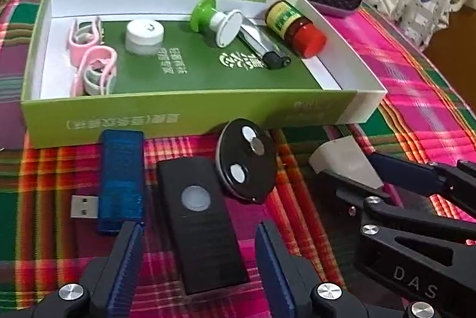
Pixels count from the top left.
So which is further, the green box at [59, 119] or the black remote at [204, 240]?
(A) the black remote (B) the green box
(B)
